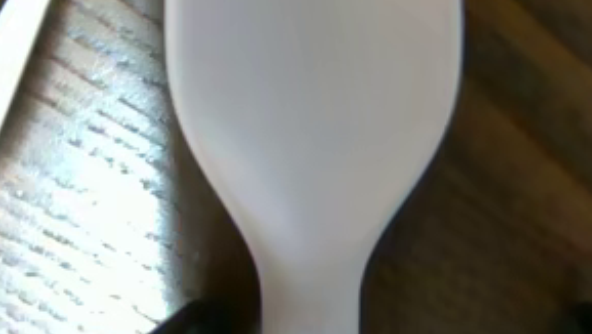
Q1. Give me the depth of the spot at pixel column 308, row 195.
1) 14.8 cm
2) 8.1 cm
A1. 2

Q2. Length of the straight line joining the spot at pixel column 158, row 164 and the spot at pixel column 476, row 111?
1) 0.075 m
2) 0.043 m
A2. 2

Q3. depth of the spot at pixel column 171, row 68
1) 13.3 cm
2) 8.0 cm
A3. 2

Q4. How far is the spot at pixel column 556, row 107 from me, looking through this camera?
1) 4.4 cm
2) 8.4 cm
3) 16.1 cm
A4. 2

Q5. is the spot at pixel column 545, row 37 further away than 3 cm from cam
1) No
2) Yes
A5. 2

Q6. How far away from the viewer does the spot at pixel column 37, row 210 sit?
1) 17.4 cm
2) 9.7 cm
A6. 2

